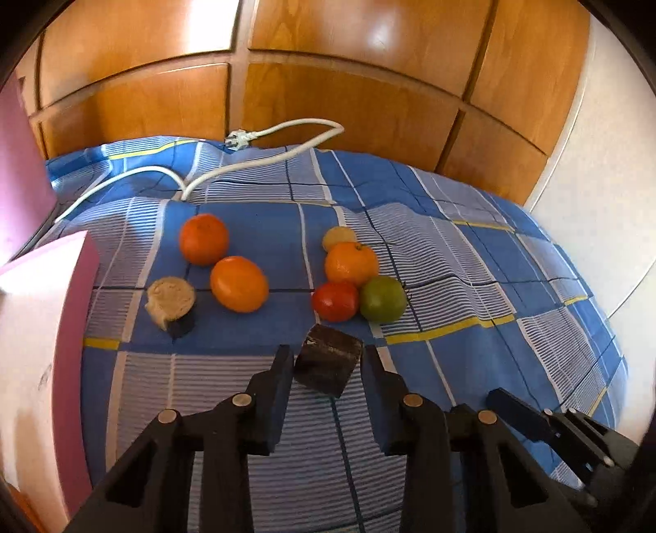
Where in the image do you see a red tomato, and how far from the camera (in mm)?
(335, 301), 162 mm

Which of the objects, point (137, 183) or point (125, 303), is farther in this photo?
point (137, 183)

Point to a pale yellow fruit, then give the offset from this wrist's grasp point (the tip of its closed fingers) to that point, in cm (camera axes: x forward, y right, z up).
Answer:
(340,238), offset (7.3, 1.2, 7.4)

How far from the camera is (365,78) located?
0.282 metres

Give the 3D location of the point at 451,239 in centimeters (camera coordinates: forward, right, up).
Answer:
(27.4, 15.2, 5.6)

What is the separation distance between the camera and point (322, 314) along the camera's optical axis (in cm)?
16.6

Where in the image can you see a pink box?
(41, 348)

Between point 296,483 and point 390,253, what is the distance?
7.86 inches

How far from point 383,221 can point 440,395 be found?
18.4 centimetres

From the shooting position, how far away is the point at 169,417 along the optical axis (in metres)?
0.062

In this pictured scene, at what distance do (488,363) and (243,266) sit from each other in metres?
0.200

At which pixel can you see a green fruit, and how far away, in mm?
(383, 299), 164 mm

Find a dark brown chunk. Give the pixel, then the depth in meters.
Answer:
(328,365), 0.118 meters

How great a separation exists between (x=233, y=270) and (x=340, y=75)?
0.336 meters

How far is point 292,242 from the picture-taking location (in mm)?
213

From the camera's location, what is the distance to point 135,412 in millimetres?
98

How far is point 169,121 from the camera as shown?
26.2cm

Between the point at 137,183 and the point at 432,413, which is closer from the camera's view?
the point at 432,413

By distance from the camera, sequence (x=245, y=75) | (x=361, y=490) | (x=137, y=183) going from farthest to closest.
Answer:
(x=245, y=75)
(x=137, y=183)
(x=361, y=490)

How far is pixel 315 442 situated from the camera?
0.115m

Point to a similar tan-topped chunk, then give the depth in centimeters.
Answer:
(172,305), 12.7 centimeters

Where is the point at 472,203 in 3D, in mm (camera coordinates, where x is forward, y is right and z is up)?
(371, 259, 144)

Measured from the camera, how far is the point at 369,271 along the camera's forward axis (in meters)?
0.179
